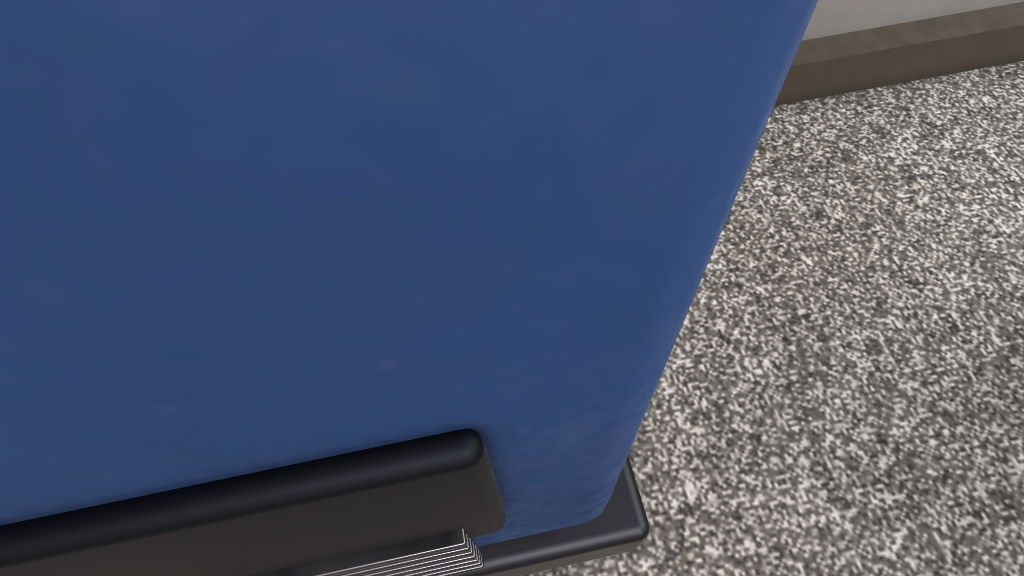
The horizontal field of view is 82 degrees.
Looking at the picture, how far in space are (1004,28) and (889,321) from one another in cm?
85.4

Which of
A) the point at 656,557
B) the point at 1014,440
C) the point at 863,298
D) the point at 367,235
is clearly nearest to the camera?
the point at 367,235

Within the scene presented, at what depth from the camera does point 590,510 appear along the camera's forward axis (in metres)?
0.756

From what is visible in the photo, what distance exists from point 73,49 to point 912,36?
175.5 centimetres

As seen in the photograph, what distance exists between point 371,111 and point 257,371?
16.5cm

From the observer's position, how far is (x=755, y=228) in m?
1.299

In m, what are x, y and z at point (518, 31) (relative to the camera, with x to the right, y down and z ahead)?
(0.002, -0.067, 0.155)

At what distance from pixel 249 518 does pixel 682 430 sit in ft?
2.764

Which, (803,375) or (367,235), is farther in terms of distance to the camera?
(803,375)

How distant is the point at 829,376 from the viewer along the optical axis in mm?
1115

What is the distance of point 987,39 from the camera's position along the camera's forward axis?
144.1 cm

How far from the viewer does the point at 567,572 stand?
96.4 cm

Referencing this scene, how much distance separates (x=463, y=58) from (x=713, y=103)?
0.085 m

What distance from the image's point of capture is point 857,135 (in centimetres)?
142.6

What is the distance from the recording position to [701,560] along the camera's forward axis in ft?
3.160

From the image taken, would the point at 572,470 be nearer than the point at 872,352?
Yes

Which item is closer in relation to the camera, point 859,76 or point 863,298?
point 863,298

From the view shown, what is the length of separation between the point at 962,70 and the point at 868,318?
2.740 feet

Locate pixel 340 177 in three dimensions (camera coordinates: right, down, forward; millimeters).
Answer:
(-54, -35, 186)

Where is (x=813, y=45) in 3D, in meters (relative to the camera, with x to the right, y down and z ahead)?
(0.723, -0.582, 1.423)

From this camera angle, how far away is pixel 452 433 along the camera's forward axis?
15.70 inches

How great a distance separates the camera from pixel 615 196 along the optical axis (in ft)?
0.726

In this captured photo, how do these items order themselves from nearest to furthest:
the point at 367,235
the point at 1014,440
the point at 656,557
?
the point at 367,235
the point at 656,557
the point at 1014,440
